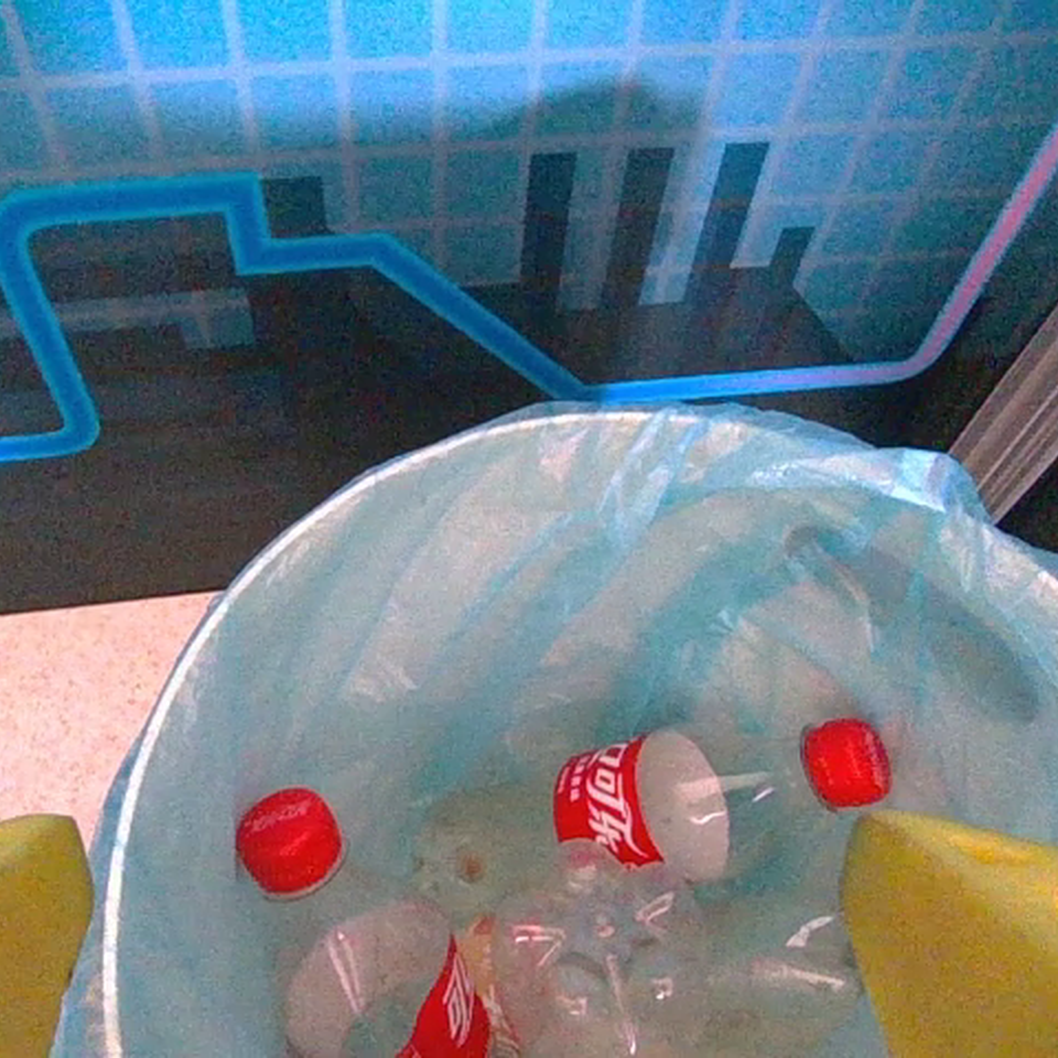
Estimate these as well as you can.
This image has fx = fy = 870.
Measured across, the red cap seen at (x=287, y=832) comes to 3.0 centimetres.
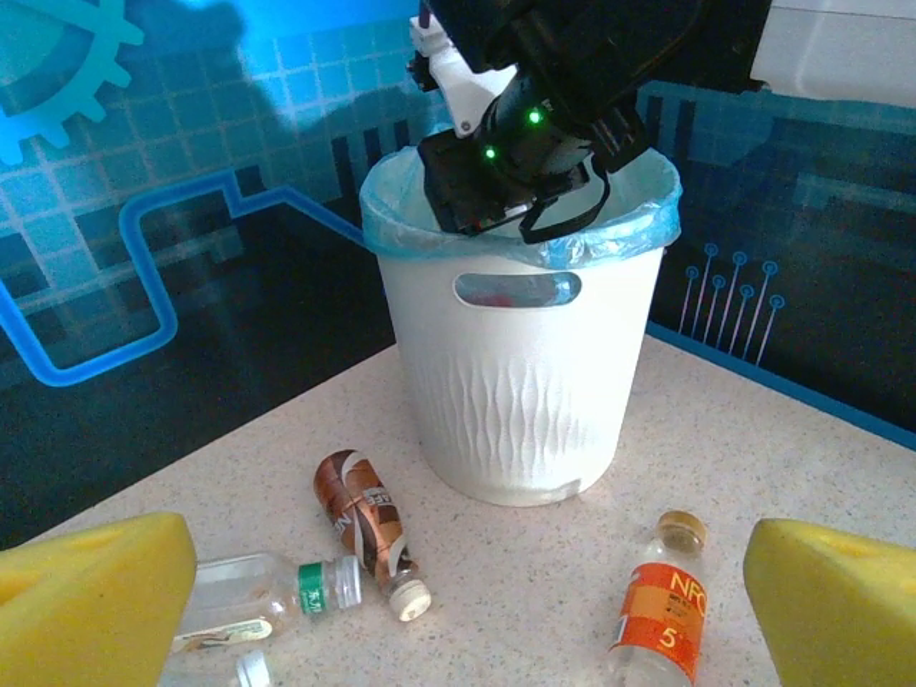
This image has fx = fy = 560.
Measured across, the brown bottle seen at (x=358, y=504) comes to 4.9 centimetres.
